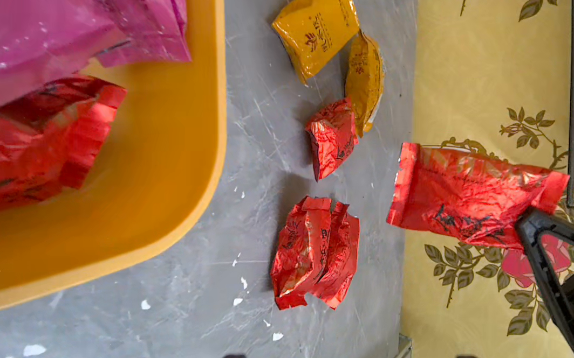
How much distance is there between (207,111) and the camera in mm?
186

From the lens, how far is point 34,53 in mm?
140

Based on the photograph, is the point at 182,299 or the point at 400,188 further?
the point at 182,299

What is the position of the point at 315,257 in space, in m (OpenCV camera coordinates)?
(0.028, 0.066, 0.325)

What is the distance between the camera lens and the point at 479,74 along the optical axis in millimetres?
670

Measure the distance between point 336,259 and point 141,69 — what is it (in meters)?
0.25

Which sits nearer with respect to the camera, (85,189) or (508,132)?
(85,189)

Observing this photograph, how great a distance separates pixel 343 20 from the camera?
1.140 feet

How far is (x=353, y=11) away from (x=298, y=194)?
186 millimetres

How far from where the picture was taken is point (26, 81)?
0.14 metres

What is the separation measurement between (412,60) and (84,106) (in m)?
0.64

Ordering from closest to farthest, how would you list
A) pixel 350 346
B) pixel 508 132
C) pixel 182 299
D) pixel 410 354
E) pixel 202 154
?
pixel 202 154, pixel 182 299, pixel 350 346, pixel 508 132, pixel 410 354

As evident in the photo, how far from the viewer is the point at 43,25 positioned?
141 millimetres

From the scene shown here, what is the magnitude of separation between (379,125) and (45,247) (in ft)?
1.53

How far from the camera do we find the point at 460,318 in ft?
2.20

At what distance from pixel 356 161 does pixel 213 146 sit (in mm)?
319

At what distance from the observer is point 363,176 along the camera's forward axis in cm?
49.4

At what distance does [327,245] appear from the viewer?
0.35 meters

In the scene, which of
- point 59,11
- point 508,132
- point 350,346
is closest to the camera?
point 59,11

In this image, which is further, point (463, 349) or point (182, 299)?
point (463, 349)

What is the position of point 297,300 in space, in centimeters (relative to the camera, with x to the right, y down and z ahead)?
(1.3, 10.5, 34.1)

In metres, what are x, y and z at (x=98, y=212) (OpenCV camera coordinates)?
(-0.080, 0.014, 0.174)

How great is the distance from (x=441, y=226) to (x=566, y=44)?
0.62 meters
